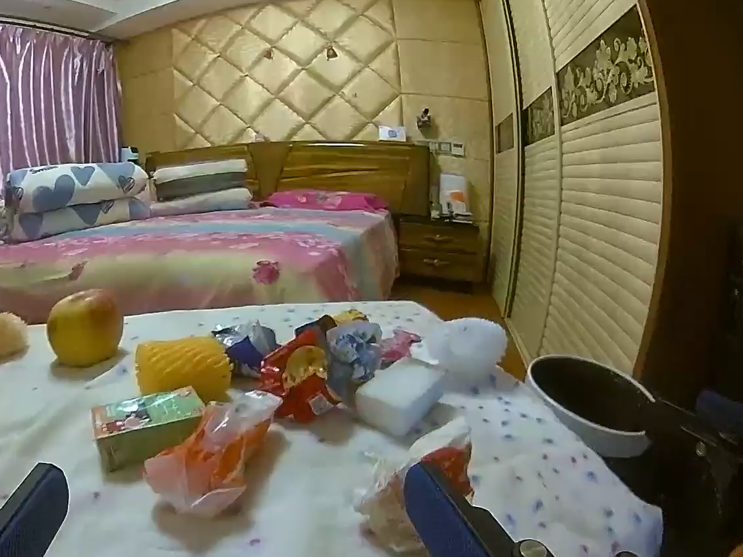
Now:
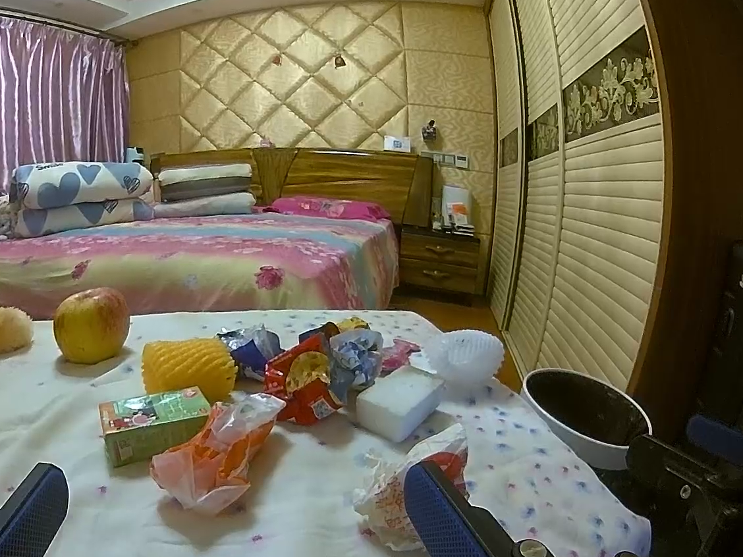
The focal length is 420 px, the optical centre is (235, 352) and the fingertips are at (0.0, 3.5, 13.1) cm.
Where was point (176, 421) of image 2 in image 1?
[170, 422]
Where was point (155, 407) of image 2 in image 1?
[148, 409]
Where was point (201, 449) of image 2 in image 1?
[195, 451]
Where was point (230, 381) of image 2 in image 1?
[225, 379]
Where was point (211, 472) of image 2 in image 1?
[205, 475]
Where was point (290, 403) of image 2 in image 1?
[287, 400]
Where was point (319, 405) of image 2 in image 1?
[317, 401]
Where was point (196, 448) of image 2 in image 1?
[189, 451]
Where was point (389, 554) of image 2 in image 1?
[392, 555]
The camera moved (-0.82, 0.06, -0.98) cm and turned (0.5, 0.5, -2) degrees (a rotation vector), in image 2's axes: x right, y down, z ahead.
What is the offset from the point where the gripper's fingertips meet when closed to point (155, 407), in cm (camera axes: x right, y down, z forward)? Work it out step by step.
Same point in image 1: (148, 409)
Lens distortion: small
Without the rotation = (148, 409) rotated by (-0.5, -0.5, 2) degrees = (142, 410)
Parallax in x = 142 - 155 = -13 px
Pixels from centre = 142 - 235 = -93 px
Depth = (focal length * move right - pixels from centre * move ahead) / parallax = (420 * (-0.82) - (-93) * (-0.98)) / (-13) = (-344.4 - 91.14) / (-13) = -435.54 / (-13) = 33.5 cm
Right of the camera ~ -6.5 cm
Down from the camera ~ 4.5 cm
From the fingertips = (right, down, depth) - fingertips = (-6.5, 4.5, 33.5) - (0.0, 3.5, 13.1) = (-6.5, 1.0, 20.4) cm
Would the fingertips close on that exact spot? no
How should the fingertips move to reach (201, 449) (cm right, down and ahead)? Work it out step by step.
Same point in image 1: (195, 451)
Lens distortion: small
Without the rotation = (195, 451) rotated by (-0.5, -0.5, 2) degrees = (188, 453)
Parallax in x = 188 - 201 = -13 px
Pixels from centre = 188 - 235 = -47 px
Depth = (focal length * move right - pixels from centre * move ahead) / parallax = (420 * (-0.82) - (-47) * (-0.98)) / (-13) = (-344.4 - 46.06) / (-13) = -390.46 / (-13) = 30.0 cm
Right of the camera ~ -2.5 cm
Down from the camera ~ 7.1 cm
From the fingertips = (right, down, depth) - fingertips = (-2.5, 7.1, 30.0) - (0.0, 3.5, 13.1) = (-2.5, 3.6, 16.9) cm
Would the fingertips close on that exact spot? no
